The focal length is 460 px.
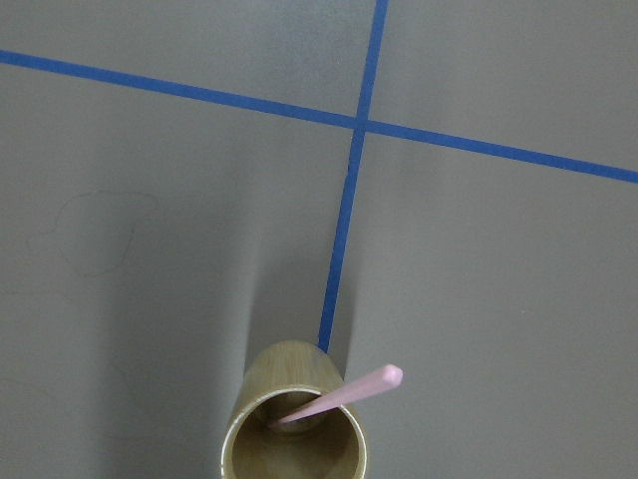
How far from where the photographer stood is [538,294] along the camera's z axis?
39.4 cm

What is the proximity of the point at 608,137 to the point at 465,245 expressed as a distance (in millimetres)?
160

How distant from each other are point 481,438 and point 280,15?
393 millimetres

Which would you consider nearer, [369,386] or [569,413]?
[369,386]

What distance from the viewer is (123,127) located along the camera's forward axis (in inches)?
14.70

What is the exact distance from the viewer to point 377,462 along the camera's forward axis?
15.04 inches

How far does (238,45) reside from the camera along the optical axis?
14.99 inches

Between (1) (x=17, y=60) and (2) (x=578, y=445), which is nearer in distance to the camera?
(1) (x=17, y=60)

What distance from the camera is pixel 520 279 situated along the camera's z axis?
0.393m

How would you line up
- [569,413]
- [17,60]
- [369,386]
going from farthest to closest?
[569,413] > [17,60] > [369,386]

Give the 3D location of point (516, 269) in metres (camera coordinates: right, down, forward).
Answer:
(0.168, 0.027, 0.393)

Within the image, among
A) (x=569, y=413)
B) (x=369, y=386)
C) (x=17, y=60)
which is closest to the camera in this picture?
(x=369, y=386)

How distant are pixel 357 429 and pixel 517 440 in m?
0.214

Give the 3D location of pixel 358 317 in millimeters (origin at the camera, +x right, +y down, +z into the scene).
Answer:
(32, 66, 383)

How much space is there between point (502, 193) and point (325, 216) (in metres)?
0.153

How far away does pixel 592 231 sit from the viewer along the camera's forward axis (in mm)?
398

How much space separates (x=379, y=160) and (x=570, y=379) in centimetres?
25.0

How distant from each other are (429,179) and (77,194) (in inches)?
11.35

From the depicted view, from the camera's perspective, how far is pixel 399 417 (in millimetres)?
384

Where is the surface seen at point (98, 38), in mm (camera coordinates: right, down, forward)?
(-180, -162, 373)

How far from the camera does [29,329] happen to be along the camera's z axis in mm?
365

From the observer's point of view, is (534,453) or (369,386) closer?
(369,386)

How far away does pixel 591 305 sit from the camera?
1.304 feet
